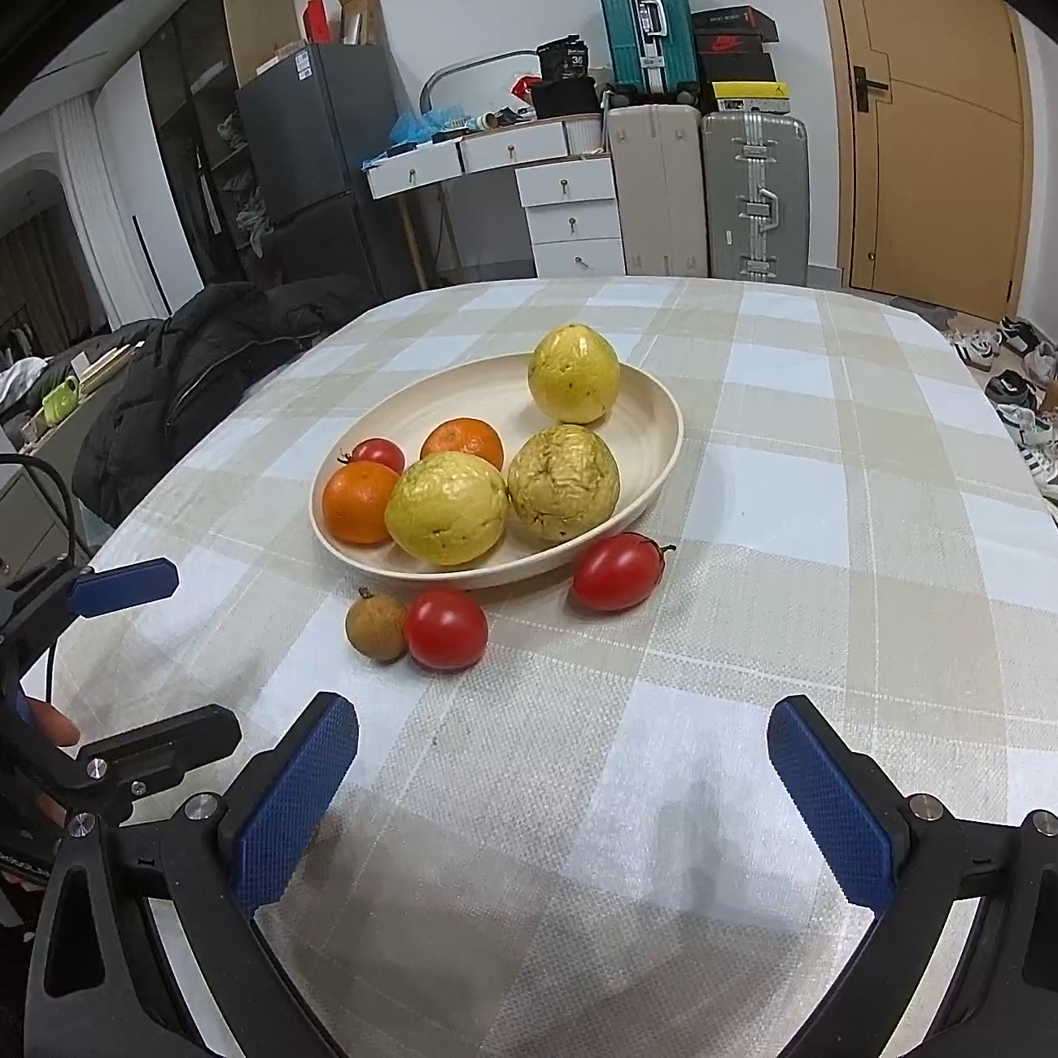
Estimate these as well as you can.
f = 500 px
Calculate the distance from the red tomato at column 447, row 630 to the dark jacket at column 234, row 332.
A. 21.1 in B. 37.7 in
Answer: B.
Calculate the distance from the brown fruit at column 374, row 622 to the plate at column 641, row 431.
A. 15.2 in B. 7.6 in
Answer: B.
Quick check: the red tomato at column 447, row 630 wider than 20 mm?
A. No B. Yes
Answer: B.
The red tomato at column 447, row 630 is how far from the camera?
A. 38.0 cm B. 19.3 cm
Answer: B.
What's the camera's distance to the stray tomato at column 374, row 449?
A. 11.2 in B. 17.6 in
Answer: A.
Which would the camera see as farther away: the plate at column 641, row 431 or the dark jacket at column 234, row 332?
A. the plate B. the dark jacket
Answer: B.
